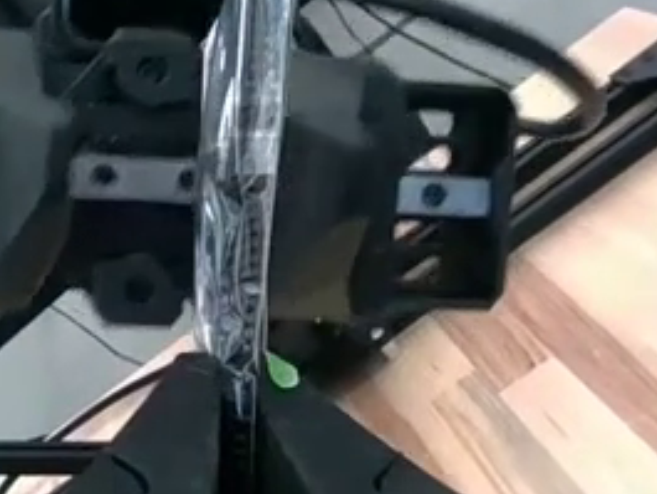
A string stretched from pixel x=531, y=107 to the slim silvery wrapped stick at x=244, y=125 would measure 69.9cm.
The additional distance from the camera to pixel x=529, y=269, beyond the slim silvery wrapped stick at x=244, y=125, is 54.4cm.
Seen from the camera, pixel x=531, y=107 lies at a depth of 76.2cm.
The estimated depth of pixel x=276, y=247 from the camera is 15.5cm.
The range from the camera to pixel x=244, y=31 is 9.6cm.
